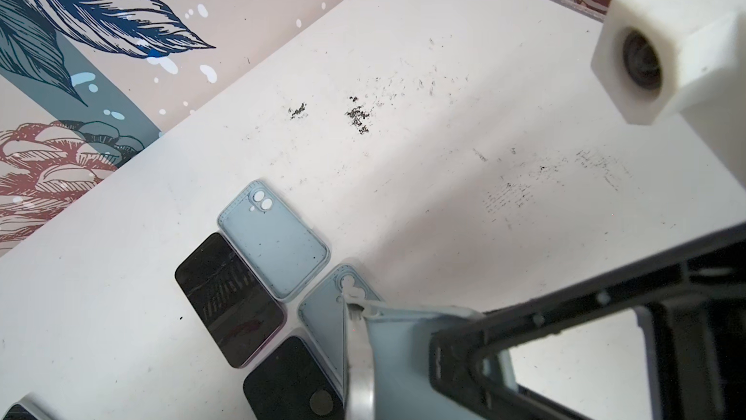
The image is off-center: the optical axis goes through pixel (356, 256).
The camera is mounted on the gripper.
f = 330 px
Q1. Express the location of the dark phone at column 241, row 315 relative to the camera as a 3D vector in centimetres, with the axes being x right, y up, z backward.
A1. (-12.1, -6.0, -34.1)

